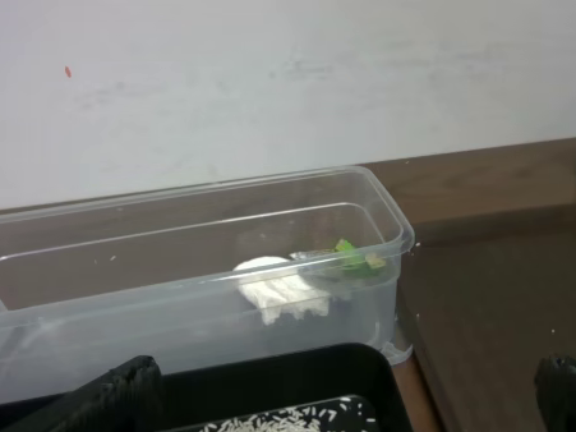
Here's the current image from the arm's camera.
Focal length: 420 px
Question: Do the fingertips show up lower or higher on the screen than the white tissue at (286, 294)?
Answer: The fingertips are lower in the picture.

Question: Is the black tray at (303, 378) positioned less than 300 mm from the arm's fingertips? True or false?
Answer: true

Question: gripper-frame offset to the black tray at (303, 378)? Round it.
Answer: It's 3 cm left, 13 cm down and 13 cm forward.

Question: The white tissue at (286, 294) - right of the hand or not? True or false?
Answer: false

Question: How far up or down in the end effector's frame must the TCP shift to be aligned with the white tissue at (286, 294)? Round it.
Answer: It's 8 cm down in the gripper's frame.

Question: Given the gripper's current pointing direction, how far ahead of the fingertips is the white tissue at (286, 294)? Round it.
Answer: 14 cm in the pointing direction.

